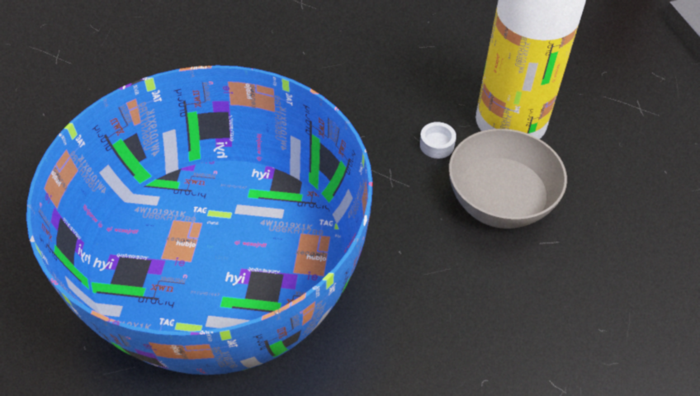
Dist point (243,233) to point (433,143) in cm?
18.8 cm.
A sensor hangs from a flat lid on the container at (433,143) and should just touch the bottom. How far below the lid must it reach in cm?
1.0 cm.
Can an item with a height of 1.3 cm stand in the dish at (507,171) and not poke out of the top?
Yes.
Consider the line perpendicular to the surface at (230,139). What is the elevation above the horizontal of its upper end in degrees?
17°.
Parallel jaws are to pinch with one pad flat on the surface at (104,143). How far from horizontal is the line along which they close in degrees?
8°.
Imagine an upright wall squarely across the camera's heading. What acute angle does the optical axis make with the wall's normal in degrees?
52°.
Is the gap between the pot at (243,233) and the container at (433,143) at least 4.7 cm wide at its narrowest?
Yes.
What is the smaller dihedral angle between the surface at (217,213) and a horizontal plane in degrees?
0°.
